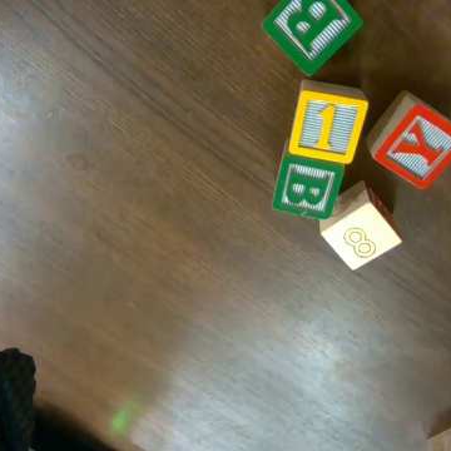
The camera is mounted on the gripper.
(1) After going 0.07 metres forward, am I still short of the green cube at <310, 177>?
Solution: Yes.
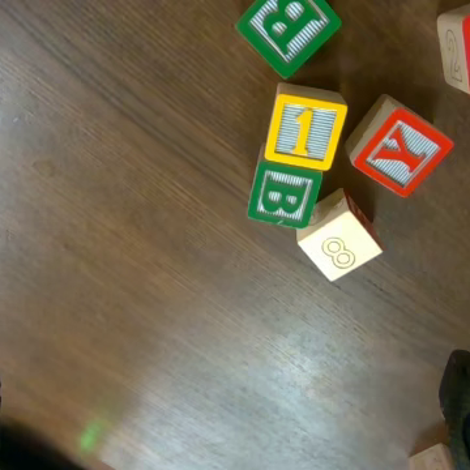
(2) After going 0.048 metres forward, am I still short of the green cube at <286, 187>?
Solution: Yes.
